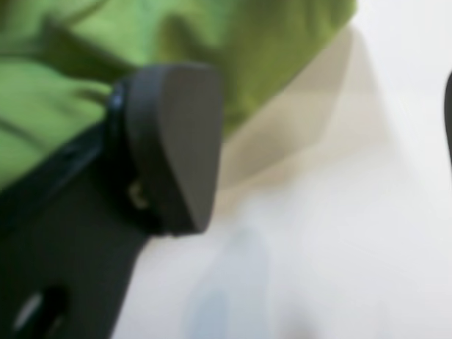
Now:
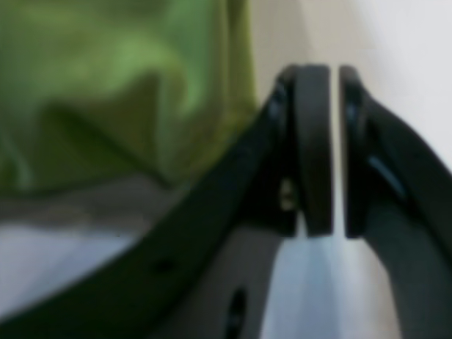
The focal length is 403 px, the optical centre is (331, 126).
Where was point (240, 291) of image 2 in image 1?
on the gripper
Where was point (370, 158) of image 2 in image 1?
on the gripper
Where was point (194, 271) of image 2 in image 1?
on the gripper
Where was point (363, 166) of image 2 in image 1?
on the gripper
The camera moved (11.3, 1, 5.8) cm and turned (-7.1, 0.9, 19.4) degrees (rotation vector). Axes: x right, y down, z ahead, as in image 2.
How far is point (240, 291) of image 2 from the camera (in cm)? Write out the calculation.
Same point in image 1: it moves with the camera, so can't triangulate
Depth ≈ 7.1 cm
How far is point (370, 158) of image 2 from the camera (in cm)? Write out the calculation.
Same point in image 1: it moves with the camera, so can't triangulate
Depth ≈ 8.8 cm
